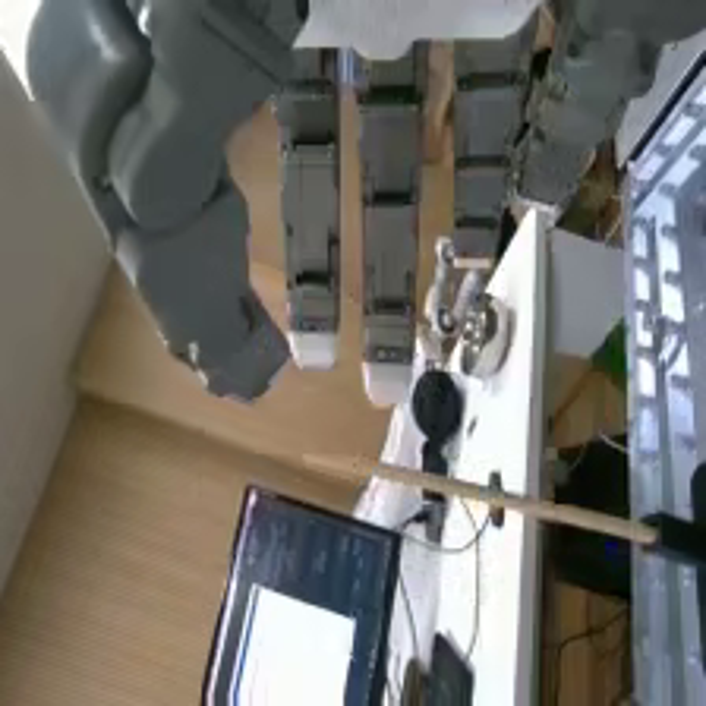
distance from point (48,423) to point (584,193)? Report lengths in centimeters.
About 282.2 cm
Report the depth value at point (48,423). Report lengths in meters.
About 2.357 m
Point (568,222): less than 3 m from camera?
Yes
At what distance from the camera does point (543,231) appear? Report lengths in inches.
About 25.8 in
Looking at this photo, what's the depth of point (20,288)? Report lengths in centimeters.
About 195.5 cm
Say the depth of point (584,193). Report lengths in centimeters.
About 179.0 cm
